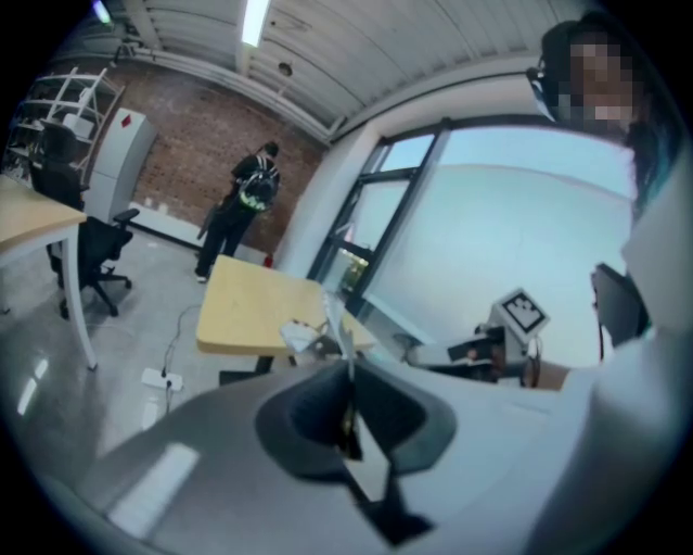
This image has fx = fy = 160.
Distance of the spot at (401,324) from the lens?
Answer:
101.5 centimetres
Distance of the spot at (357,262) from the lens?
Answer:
178.6 centimetres
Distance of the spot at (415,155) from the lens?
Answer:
139.0 centimetres
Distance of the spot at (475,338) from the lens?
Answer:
16.5 centimetres
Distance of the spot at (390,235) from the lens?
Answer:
119.1 centimetres
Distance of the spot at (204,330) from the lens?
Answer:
28.1 centimetres
